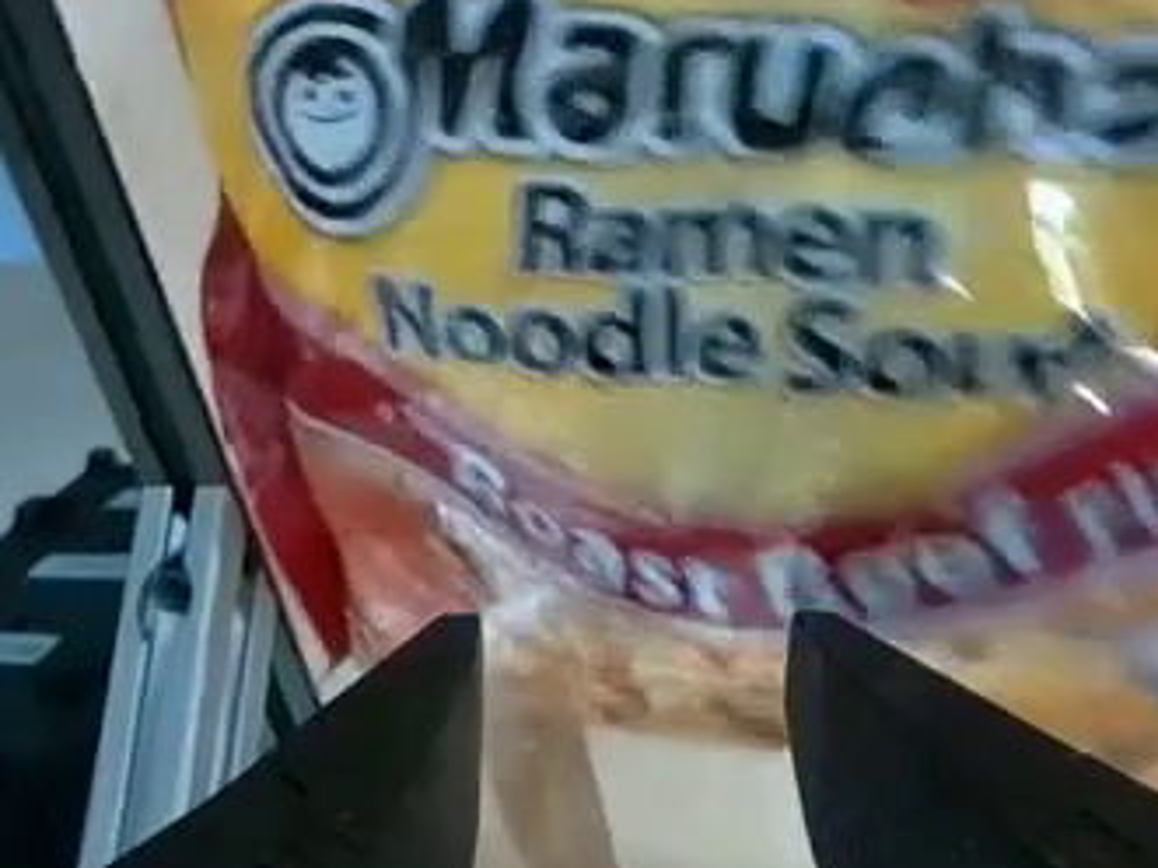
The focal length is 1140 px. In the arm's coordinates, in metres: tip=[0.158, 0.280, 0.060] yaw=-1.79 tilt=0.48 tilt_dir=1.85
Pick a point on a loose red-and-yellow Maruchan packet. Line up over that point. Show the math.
Loose red-and-yellow Maruchan packet: pixel (802, 313)
Where the gripper would land: (764, 499)
Error right in the image ~ 0.002 m
Error up in the image ~ 0.024 m
Image right, in the arm's axes = (cos(yaw), sin(yaw)) = (cos(-1.79), sin(-1.79)) = (-0.217, -0.976)
Image up, in the arm's axes = (-sin(yaw), cos(yaw)) = (0.976, -0.217)
Move = error right * image right + error up * image up = 0.002 * (-0.217, -0.976) + 0.024 * (0.976, -0.217) = (0.023, -0.007) m
Goal = tip + move = (0.158, 0.280) + (0.023, -0.007) = (0.181, 0.273) m
Distance to move = sqrt(0.023**2 + (-0.007)**2) = 0.024 m
Already lined up (within 0.02 m)? 0.024 >= 0.02, so no
